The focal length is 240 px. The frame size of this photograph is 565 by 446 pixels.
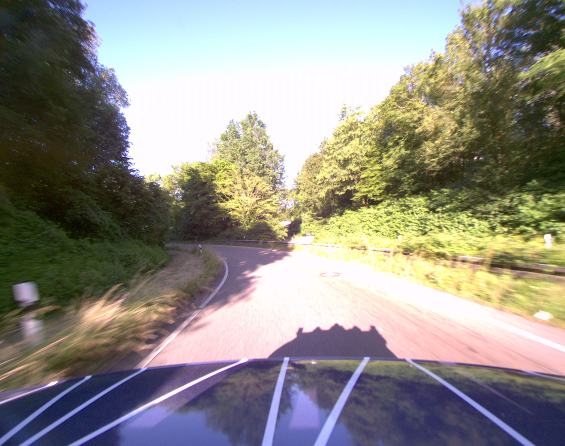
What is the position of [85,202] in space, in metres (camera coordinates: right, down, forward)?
(-11.59, -1.17, 14.31)

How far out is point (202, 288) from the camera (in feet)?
22.2

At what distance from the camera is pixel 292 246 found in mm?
21409

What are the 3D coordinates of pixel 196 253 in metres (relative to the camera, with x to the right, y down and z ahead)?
(-8.26, 2.96, 22.89)

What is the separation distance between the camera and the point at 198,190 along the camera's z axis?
43.5 m

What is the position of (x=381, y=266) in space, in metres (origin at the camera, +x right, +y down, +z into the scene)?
(3.91, 1.72, 9.13)

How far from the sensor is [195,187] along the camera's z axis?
4784 centimetres

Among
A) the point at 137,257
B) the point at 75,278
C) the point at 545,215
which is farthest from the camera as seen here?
the point at 545,215

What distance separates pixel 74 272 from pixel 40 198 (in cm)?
974

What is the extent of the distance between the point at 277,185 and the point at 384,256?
1549 inches

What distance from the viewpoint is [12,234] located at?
25.4ft

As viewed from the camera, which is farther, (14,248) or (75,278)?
(14,248)

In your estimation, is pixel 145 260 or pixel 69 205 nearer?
pixel 145 260

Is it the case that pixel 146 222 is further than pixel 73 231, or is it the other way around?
pixel 146 222

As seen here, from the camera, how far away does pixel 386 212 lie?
30.6 m

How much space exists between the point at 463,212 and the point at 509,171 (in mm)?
3998

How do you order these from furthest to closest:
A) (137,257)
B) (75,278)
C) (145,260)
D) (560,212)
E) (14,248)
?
(560,212)
(145,260)
(137,257)
(14,248)
(75,278)

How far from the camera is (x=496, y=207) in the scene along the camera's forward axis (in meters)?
17.0

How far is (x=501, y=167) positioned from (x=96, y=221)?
30.7 meters

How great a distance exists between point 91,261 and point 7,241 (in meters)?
2.10

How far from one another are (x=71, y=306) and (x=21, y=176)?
11387 millimetres

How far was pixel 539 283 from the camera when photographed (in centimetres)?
423

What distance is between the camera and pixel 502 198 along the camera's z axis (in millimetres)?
18612
